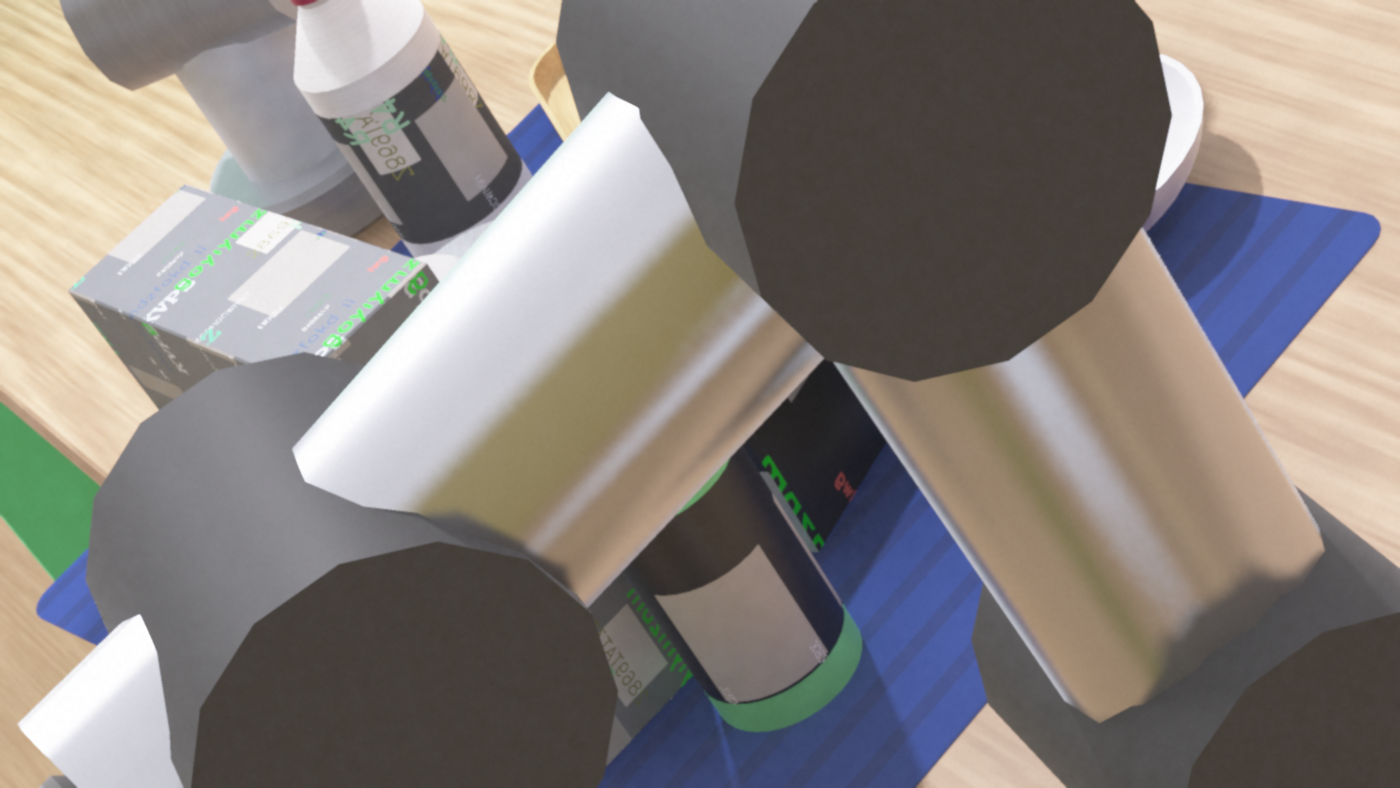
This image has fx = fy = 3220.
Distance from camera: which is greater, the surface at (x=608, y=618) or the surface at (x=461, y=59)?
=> surface at (x=461, y=59)
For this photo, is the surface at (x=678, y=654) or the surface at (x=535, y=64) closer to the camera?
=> surface at (x=678, y=654)
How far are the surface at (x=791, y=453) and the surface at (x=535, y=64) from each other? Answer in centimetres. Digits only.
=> 44.1
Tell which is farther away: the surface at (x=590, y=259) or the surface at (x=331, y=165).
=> surface at (x=331, y=165)
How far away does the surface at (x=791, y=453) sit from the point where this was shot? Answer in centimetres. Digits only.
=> 119.8
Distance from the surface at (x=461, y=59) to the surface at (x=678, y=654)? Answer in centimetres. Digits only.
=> 56.4
